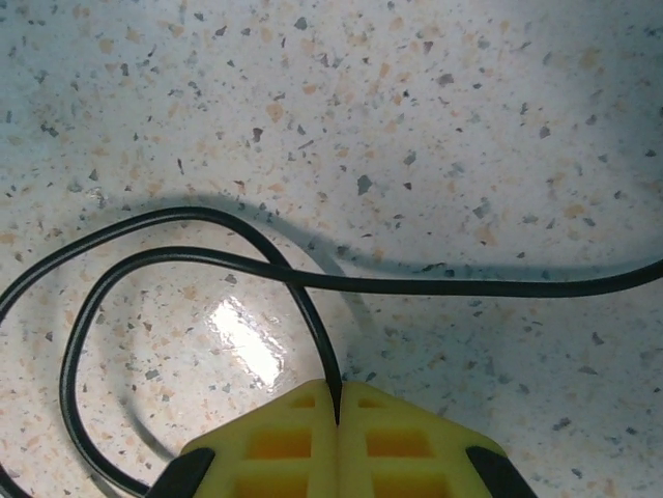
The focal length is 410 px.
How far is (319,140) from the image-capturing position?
9.4 cm

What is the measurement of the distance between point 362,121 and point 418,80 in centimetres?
1.5

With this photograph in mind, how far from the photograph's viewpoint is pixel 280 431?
0.234 feet

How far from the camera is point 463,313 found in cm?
9.4

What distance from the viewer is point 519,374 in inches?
3.70

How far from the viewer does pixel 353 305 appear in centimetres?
9.7

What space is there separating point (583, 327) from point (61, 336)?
13.2cm

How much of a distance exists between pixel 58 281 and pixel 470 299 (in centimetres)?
10.6

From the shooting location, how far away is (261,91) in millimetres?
94

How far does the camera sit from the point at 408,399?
0.098m

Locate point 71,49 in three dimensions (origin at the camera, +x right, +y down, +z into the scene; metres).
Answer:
(-0.064, -0.050, 0.099)

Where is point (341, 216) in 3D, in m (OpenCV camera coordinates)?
(0.002, -0.009, 0.095)

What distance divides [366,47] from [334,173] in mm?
29

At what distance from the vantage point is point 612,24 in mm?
83

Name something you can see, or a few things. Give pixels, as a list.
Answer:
- black cable (414,283)
